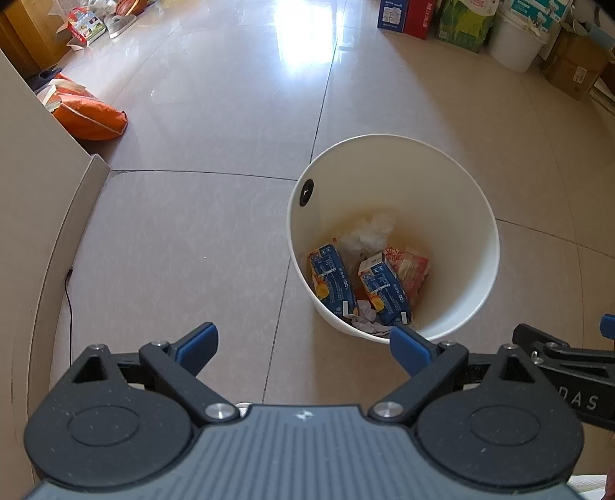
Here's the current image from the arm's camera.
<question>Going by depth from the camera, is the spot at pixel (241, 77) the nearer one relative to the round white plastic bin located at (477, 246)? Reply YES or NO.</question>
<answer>NO.</answer>
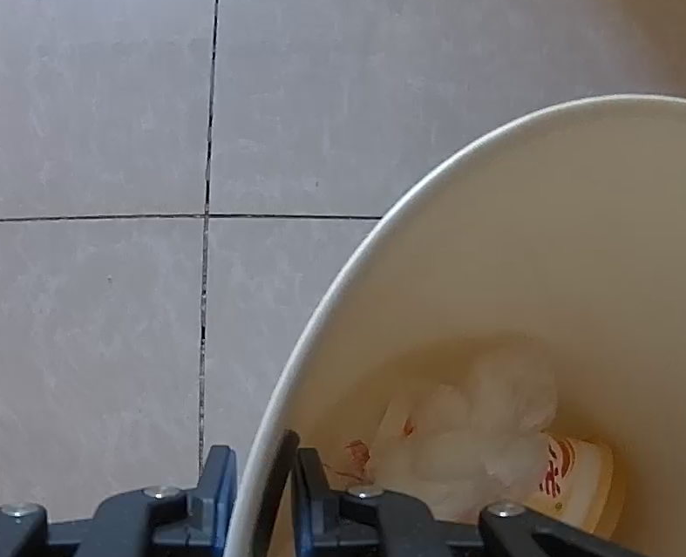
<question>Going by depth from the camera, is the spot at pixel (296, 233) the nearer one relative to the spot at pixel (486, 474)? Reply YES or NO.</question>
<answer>NO.</answer>
